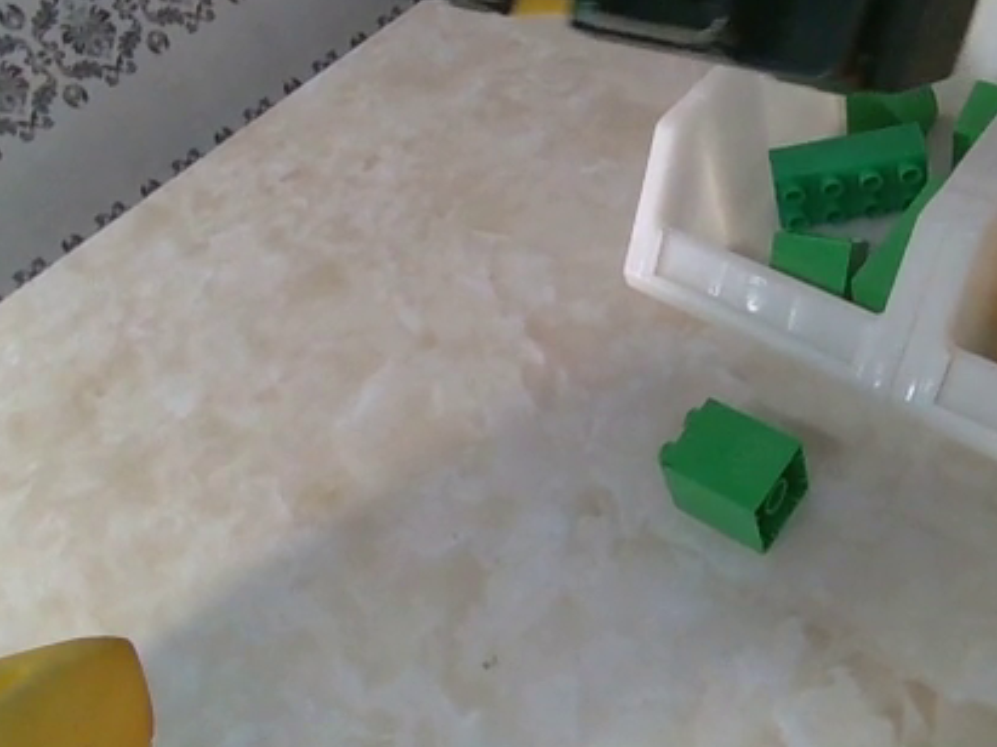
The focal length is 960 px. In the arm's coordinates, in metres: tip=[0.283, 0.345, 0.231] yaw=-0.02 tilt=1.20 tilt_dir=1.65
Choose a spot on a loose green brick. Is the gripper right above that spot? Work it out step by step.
Loose green brick: at (733, 471)
Spot straight below the gripper: below the picture
Offset right in the picture ≈ -0.005 m
Offset up in the picture ≈ 0.141 m
Picture right, in the arm's axes = (cos(yaw), sin(yaw)) = (cos(-0.02), sin(-0.02)) = (1.000, -0.020)
Picture up, in the arm's axes = (-sin(yaw), cos(yaw)) = (0.020, 1.000)
Move = offset right × picture right + offset up × picture up = -0.005 × (1.000, -0.020) + 0.141 × (0.020, 1.000) = (-0.002, 0.141) m
Target = tip + move = (0.283, 0.345) + (-0.002, 0.141) = (0.281, 0.486) m
Distance to move = √((-0.002)² + 0.141²) = 0.141 m
Lined up (within 0.02 m)? 0.141 ≥ 0.02, so no
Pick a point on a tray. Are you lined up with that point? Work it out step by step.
Tray: at (758, 284)
Spot straight below the gripper: below the picture
Offset right in the picture ≈ 0.013 m
Offset up in the picture ≈ 0.211 m
Picture right, in the arm's axes = (cos(yaw), sin(yaw)) = (cos(-0.02), sin(-0.02)) = (1.000, -0.020)
Picture up, in the arm's axes = (-sin(yaw), cos(yaw)) = (0.020, 1.000)
Move = offset right × picture right + offset up × picture up = 0.013 × (1.000, -0.020) + 0.211 × (0.020, 1.000) = (0.017, 0.211) m
Target = tip + move = (0.283, 0.345) + (0.017, 0.211) = (0.300, 0.556) m
Distance to move = √(0.017² + 0.211²) = 0.212 m
Lined up (within 0.02 m)? 0.212 ≥ 0.02, so no
